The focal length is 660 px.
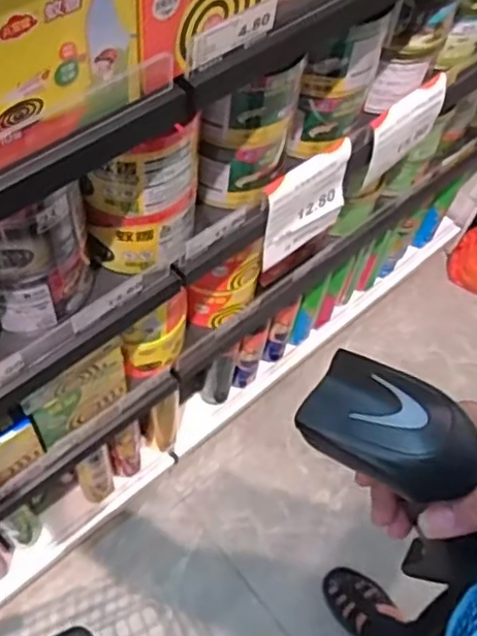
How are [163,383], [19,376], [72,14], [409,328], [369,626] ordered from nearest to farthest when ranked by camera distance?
[72,14], [19,376], [163,383], [369,626], [409,328]

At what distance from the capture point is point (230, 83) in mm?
563

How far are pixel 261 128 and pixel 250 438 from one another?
0.853 meters

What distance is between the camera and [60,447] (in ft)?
2.916

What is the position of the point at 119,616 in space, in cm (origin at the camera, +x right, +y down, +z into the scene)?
(-21.9, 52.4, 122.5)

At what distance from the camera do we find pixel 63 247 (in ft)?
2.004

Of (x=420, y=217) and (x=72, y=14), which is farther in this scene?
(x=420, y=217)

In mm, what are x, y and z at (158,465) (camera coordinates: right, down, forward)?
(-154, 264, 1246)

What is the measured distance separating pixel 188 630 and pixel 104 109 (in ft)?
3.398

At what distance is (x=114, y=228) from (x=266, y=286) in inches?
16.03

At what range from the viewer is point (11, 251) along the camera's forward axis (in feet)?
1.890

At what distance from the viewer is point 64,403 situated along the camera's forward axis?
2.702 feet

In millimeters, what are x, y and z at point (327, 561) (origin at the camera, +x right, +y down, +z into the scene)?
(157, 441, 1301)

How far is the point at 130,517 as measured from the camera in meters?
1.310

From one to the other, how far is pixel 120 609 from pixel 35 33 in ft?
3.594

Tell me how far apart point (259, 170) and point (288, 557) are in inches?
32.44

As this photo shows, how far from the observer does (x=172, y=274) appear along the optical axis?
0.745m

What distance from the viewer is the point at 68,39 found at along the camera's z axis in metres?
0.414

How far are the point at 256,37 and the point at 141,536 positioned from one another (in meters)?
1.019

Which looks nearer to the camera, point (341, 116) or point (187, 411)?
point (341, 116)

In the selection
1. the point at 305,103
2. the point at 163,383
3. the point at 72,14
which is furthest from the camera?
the point at 163,383

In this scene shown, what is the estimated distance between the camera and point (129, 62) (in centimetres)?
46.4

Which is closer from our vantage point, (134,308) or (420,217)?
(134,308)
